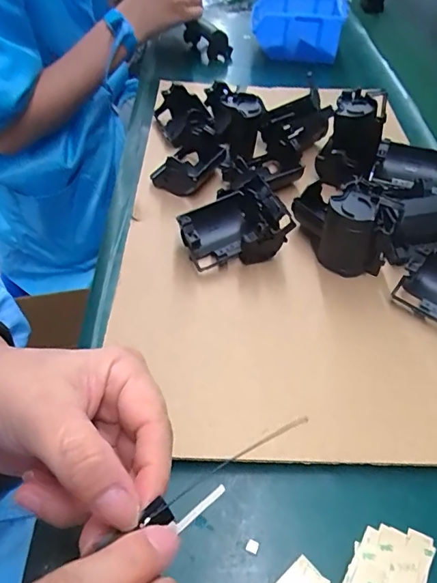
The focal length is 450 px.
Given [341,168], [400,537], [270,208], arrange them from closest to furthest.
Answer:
[400,537] → [270,208] → [341,168]

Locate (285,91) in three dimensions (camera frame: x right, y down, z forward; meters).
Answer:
(0.091, -0.274, 0.621)

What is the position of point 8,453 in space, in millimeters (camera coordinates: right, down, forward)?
(-88, 68, 191)

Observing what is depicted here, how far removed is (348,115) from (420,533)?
0.356 metres

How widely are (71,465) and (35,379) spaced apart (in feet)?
0.132

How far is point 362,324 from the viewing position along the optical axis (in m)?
0.347

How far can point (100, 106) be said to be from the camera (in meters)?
0.711

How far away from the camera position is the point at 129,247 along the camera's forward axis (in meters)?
0.395

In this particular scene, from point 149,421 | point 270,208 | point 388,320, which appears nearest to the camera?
point 149,421

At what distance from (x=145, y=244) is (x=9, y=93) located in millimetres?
308

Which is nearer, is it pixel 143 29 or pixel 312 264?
pixel 312 264

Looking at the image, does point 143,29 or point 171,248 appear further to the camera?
point 143,29

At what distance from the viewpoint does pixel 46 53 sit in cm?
63.7

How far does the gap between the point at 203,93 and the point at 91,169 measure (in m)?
0.292

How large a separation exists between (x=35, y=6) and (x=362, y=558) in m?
0.709

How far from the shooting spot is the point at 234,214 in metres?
0.411

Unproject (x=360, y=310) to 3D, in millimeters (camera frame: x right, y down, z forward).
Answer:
(112, 15, 357)

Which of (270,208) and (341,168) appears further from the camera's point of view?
(341,168)

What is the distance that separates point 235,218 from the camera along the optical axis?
1.352 feet

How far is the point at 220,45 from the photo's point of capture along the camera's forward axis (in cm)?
68.1

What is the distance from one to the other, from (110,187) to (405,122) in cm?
45.6

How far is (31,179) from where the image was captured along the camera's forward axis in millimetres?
695

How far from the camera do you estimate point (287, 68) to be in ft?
2.321
